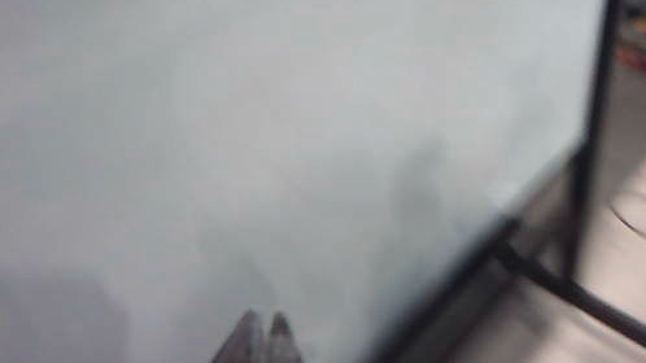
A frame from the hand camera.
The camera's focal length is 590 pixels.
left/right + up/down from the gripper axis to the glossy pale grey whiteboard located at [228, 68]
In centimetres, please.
To center the glossy pale grey whiteboard located at [228, 68] on the tool axis, the gripper moves 5.7 centimetres to the left and 9.6 centimetres down.
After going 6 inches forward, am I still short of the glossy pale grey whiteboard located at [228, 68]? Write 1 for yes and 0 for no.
1
